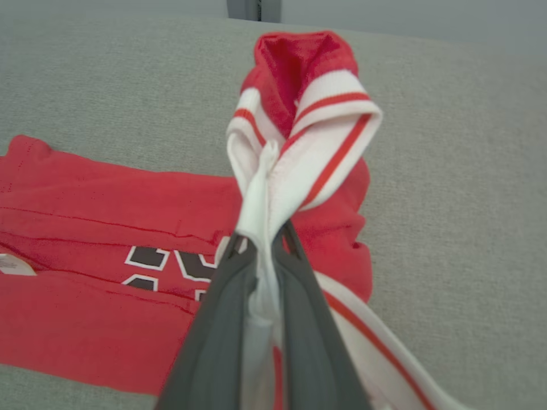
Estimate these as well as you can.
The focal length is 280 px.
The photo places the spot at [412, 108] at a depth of 26.2cm.
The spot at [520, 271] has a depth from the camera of 20.8cm.
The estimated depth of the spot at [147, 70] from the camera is 27.2cm.
